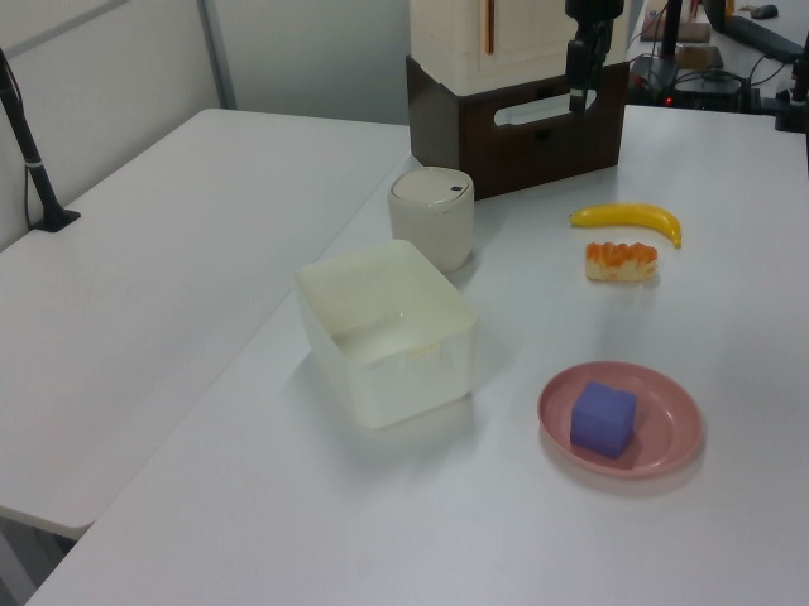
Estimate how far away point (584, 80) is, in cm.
100.5
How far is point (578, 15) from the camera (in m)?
0.986
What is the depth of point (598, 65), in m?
1.087
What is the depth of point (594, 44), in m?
1.011
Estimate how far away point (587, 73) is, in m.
1.020
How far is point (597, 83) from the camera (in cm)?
110.4
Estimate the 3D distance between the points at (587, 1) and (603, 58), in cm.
12.4
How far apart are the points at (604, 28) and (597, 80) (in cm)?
8.9
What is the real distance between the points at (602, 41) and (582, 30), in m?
0.035
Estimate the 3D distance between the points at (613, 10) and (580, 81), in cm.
9.3
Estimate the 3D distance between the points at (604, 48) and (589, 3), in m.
0.100
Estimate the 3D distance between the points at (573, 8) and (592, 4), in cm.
2.7
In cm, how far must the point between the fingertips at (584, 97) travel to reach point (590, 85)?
3.6
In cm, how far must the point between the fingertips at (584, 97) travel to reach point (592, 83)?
3.6
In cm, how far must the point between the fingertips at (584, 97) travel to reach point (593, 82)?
3.6
